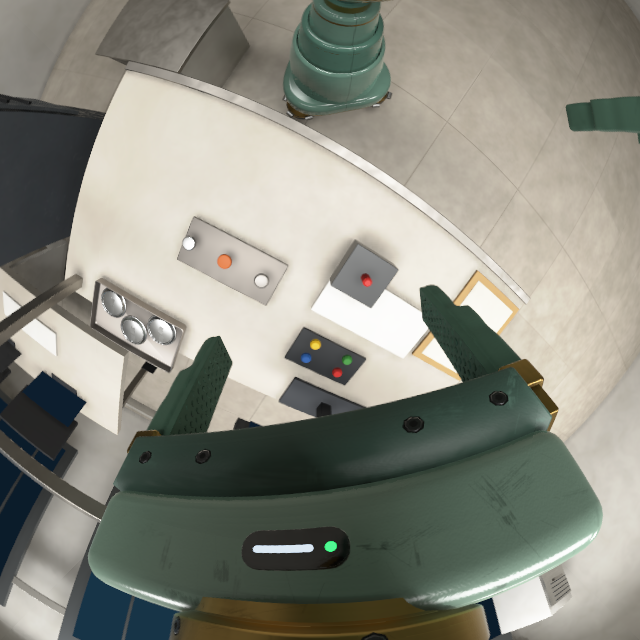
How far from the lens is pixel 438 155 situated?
1.253 m

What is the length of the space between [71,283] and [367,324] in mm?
868

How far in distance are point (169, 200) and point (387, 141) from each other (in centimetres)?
114.2

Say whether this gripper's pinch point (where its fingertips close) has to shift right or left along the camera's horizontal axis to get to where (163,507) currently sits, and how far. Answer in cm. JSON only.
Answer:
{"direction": "left", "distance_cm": 3.5}

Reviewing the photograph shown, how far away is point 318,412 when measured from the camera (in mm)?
830

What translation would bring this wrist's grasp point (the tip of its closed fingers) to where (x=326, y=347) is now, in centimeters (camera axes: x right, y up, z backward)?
(1.7, -6.9, -60.6)

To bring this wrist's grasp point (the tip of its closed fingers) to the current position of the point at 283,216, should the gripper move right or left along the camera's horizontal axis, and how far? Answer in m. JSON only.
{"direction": "left", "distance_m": 0.083}

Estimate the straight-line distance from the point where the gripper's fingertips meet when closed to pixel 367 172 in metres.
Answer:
0.531

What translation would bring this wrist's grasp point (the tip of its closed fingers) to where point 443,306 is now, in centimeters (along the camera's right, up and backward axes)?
(5.5, 1.0, 3.4)

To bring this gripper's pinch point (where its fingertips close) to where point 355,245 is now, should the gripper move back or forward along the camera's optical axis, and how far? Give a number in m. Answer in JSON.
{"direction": "forward", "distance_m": 0.430}

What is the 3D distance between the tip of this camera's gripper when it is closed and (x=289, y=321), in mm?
591

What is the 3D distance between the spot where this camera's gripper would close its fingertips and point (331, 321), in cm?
58.8

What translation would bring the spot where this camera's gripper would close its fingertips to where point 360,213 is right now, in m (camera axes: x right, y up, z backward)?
(0.092, 0.246, -0.461)

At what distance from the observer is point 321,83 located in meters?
0.754

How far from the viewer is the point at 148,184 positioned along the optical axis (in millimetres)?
559

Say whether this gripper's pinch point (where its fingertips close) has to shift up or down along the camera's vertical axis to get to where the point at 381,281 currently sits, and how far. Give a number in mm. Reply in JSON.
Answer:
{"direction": "up", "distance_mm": 88}

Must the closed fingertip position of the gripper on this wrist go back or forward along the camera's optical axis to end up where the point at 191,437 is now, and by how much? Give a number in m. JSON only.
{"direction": "back", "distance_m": 0.085}

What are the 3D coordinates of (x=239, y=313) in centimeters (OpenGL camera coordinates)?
(-21.0, 1.7, -72.6)

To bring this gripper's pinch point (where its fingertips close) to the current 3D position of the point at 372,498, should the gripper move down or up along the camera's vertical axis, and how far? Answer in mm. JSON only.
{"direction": "down", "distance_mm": 27}

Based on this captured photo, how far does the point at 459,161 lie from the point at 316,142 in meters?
1.165
